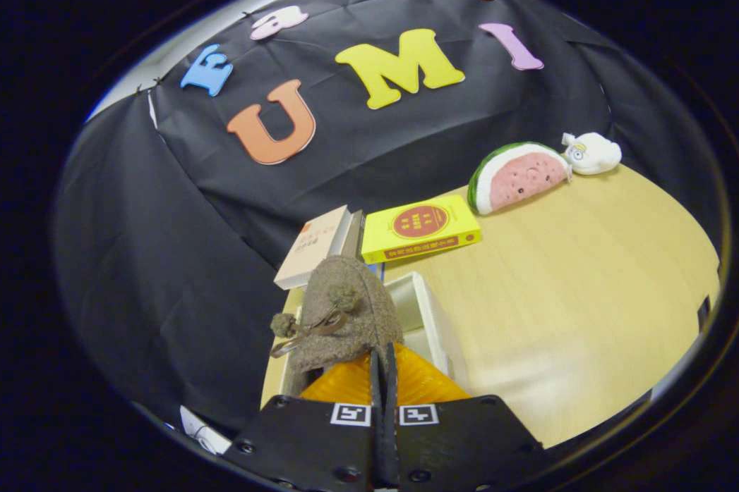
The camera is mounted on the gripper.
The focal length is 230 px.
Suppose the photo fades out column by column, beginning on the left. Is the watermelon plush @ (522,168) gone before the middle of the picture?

no

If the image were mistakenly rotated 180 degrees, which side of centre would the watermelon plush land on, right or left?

left

